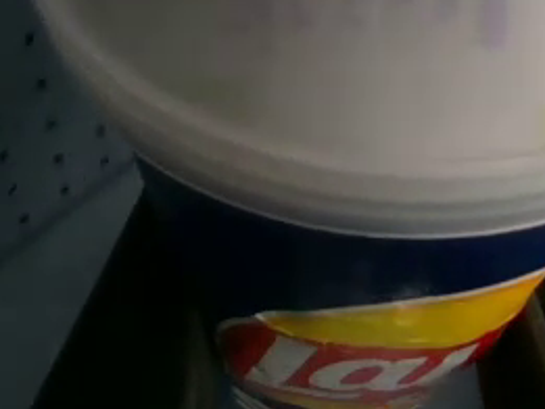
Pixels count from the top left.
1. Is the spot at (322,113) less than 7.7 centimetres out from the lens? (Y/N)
Y.
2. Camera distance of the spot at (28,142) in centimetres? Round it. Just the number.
31
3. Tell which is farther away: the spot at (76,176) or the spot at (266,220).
spot at (76,176)
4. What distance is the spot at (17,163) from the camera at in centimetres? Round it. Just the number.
31
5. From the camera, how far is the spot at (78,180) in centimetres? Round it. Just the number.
35
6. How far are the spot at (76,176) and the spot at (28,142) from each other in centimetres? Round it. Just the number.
4
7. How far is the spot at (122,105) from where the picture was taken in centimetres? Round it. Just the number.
6
